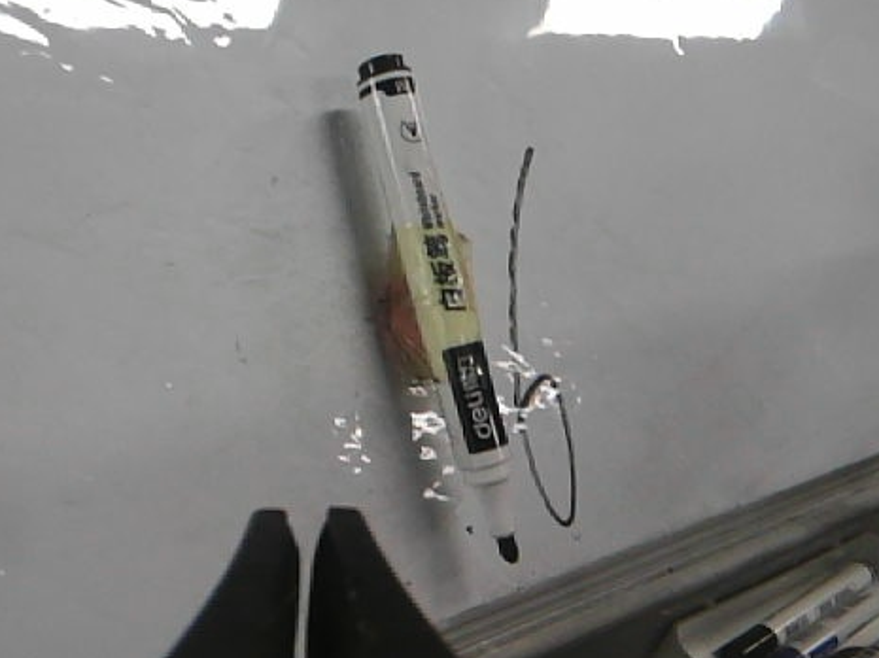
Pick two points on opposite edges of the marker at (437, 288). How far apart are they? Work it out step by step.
True span ≈ 12.6 cm
Edges: (383, 55), (497, 544)
Span in the image = √((497 - 383)² + (544 - 55)²) = 502 px
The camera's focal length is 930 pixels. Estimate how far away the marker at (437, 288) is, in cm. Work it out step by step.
Distance from the camera = focal length · true span / span in the image = 930 · 12.6 / 502 = 23.3 cm
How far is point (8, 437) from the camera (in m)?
0.193
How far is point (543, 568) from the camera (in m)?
0.260
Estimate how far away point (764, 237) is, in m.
0.334
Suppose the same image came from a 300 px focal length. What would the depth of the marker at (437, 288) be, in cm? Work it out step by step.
Distance from the camera = focal length · true span / span in the image = 300 · 12.6 / 502 = 7.5 cm
